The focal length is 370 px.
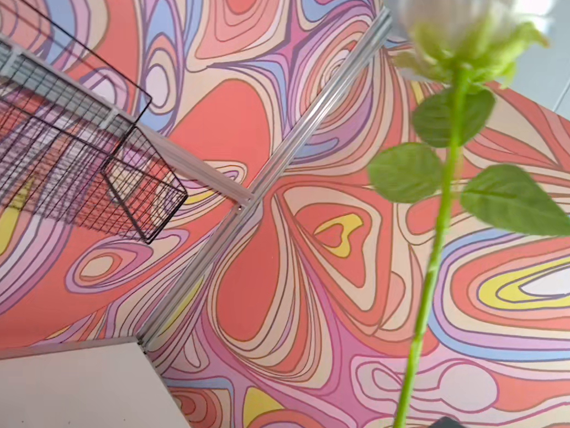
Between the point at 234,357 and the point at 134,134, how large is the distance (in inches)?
21.28

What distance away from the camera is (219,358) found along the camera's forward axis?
34.15 inches

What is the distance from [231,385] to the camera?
33.09 inches

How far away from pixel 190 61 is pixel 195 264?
18.91 inches

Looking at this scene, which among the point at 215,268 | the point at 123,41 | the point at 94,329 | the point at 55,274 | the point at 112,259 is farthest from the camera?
the point at 215,268

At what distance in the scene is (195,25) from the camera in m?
0.578

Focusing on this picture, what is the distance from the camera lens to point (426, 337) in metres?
0.714

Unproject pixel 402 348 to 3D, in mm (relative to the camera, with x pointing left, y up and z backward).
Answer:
(-227, -247, -725)

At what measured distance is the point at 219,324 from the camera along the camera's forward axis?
88.6 centimetres

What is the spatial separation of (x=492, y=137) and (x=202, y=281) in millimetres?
697

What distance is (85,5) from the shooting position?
452 mm

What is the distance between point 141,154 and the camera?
0.597 metres

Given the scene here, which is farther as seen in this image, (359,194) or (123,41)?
(359,194)

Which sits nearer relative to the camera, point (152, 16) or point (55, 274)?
point (152, 16)

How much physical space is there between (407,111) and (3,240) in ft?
2.567

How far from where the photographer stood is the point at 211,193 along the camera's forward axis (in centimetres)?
82.5

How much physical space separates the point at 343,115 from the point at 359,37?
16.4 cm

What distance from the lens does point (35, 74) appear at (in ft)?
1.321

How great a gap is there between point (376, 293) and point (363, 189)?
0.691ft

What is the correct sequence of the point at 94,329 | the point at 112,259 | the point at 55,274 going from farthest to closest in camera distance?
the point at 94,329
the point at 112,259
the point at 55,274

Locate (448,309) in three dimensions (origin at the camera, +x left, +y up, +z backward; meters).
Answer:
(-0.304, -0.170, -0.712)

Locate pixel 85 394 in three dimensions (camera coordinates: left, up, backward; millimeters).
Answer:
(382, -324, -660)

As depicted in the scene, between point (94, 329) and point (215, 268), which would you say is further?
point (215, 268)
